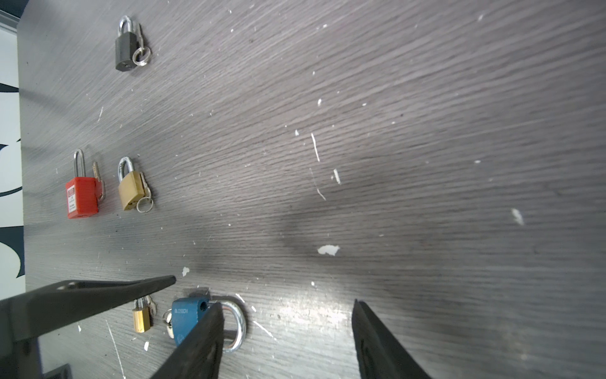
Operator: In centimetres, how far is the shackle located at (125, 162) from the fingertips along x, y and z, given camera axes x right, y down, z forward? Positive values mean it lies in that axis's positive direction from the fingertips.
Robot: [-18.4, -8.1, 14.5]
